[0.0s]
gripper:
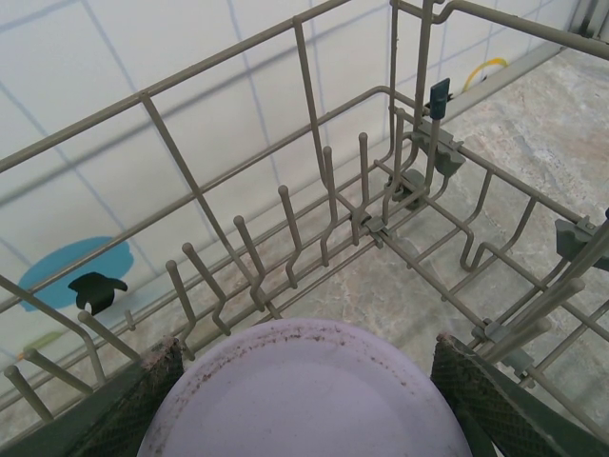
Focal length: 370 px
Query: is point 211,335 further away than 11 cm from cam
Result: yep
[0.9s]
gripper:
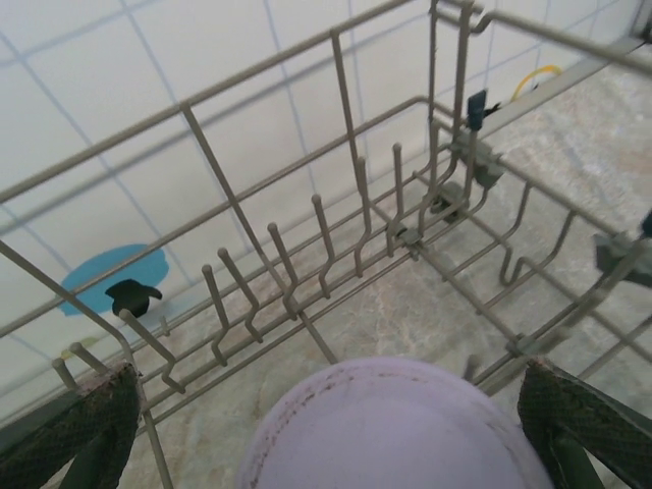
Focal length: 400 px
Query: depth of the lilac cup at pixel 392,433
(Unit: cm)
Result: 7.7 cm
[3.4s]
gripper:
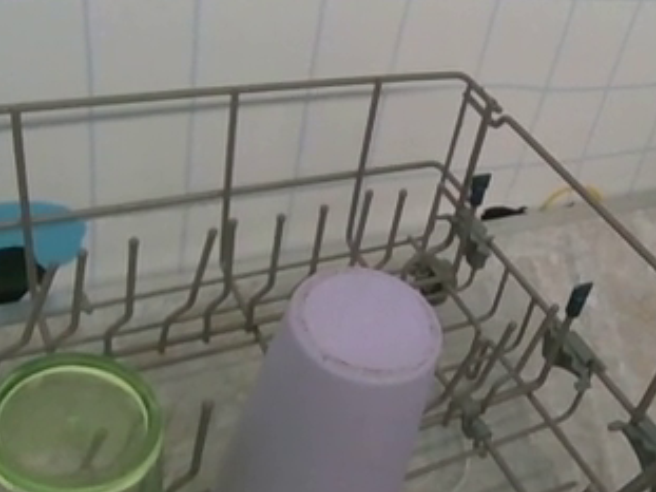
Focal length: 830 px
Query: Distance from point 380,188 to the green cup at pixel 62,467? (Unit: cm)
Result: 38.7 cm
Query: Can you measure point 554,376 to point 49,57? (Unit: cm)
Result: 36.7 cm
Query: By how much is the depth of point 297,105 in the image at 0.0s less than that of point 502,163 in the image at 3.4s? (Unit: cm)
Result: 36.9 cm
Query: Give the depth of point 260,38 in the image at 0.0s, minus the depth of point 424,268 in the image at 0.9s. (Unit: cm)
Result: -11.4 cm
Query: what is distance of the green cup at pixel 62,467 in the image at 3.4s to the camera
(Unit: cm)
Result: 30.6 cm
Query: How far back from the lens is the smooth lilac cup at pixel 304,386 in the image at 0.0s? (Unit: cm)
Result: 6.8 cm
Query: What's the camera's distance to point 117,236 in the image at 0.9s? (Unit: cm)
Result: 30.0 cm
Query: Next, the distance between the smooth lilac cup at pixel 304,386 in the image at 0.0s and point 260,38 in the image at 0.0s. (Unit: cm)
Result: 17.6 cm
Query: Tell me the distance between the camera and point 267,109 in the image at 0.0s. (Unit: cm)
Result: 30.3 cm
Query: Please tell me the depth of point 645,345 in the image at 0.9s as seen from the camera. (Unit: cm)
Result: 23.9 cm
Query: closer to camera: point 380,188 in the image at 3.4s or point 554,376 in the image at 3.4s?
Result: point 554,376 in the image at 3.4s
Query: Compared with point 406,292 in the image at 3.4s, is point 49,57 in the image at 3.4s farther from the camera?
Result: yep
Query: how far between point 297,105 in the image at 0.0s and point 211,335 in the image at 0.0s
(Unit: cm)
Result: 19.7 cm
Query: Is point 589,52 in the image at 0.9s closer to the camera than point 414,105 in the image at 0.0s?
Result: yep
